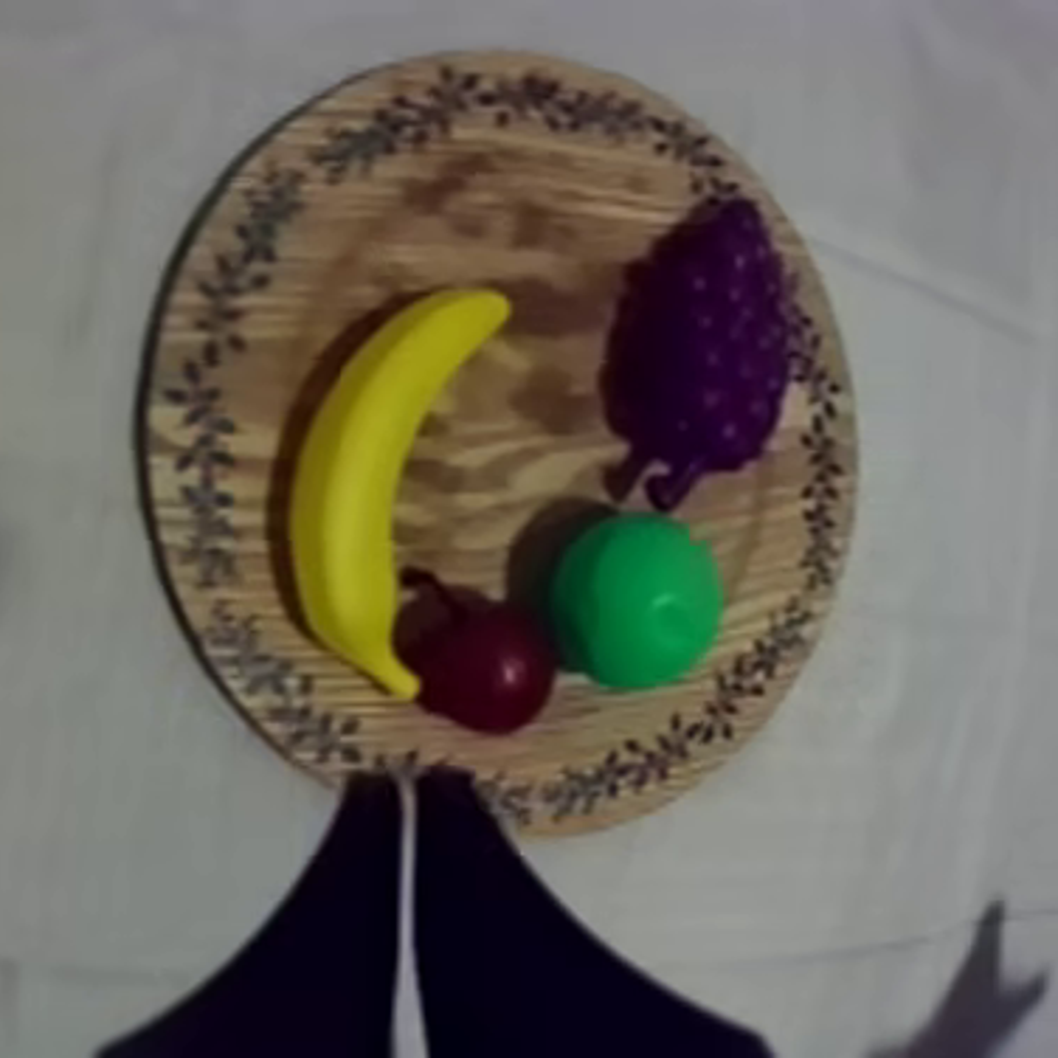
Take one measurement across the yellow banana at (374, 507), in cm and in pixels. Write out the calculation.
Actual size ≈ 13.6 cm
Edge pixels: (339, 654), (424, 298)
Size in pixels = √((424 - 339)² + (654 - 298)²) = 366 px
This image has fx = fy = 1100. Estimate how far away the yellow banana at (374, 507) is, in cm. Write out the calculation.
Distance = focal length · actual size / size in pixels = 1100 · 13.6 / 366 = 40.9 cm
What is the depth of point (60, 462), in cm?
38.2
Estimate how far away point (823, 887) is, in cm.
50.2
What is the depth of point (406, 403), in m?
0.39
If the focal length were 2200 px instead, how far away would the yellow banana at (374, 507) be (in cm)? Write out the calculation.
Distance = focal length · actual size / size in pixels = 2200 · 13.6 / 366 = 81.7 cm
